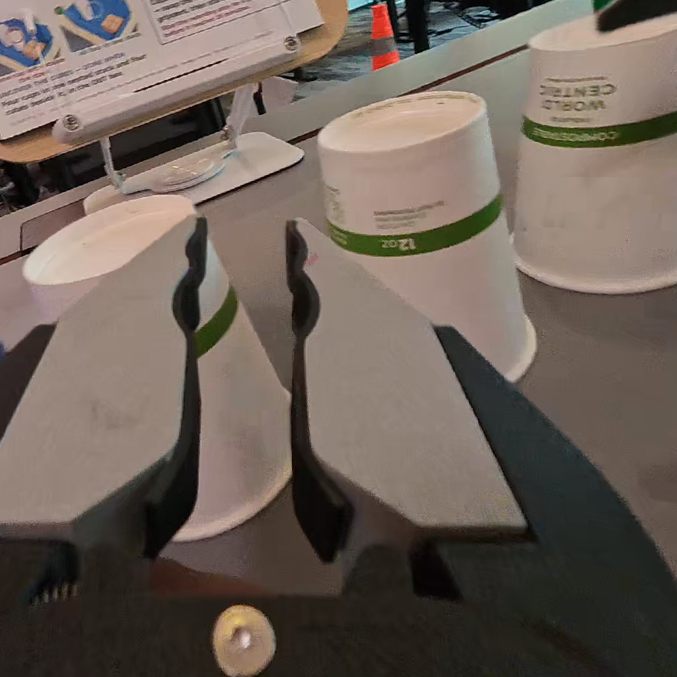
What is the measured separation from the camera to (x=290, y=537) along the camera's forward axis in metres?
0.200

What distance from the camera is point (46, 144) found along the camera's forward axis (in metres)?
0.364

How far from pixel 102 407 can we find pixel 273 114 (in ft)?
2.221

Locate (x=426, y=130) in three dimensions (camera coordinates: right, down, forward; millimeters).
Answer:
(29, -73, 185)

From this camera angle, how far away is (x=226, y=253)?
15.21 inches

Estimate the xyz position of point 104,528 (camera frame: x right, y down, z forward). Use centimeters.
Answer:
(-2.9, 2.3, 6.4)

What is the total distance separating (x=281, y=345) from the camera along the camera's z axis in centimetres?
28.6

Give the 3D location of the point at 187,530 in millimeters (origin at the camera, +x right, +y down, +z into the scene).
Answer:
(-58, 71, 203)

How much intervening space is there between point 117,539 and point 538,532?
51 millimetres

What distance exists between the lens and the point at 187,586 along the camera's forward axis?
191 mm

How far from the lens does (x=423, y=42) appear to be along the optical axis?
2979 mm

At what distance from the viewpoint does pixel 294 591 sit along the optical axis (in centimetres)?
18.5

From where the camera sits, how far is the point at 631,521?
0.075m

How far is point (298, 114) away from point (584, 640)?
66.5 cm

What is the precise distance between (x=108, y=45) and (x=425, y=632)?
44.5cm

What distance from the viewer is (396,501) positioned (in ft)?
0.235
